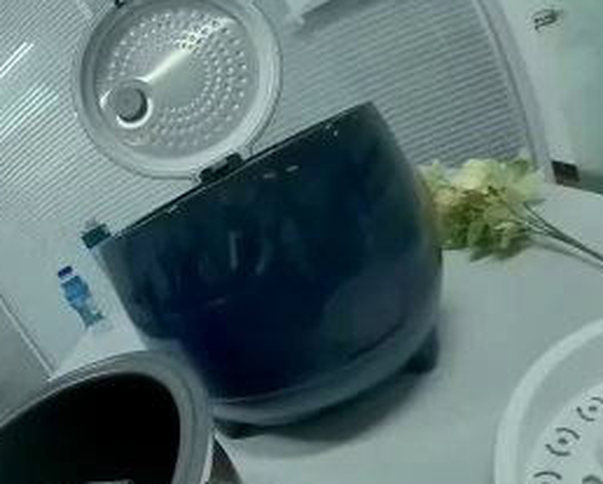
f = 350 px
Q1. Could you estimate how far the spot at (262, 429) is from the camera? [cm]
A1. 29.5cm

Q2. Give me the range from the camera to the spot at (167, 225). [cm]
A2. 20.2cm

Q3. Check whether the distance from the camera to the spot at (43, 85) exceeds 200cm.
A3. No

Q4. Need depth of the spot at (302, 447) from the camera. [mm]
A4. 263mm

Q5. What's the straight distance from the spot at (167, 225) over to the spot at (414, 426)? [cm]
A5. 22.8cm

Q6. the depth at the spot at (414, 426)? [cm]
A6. 25.2cm

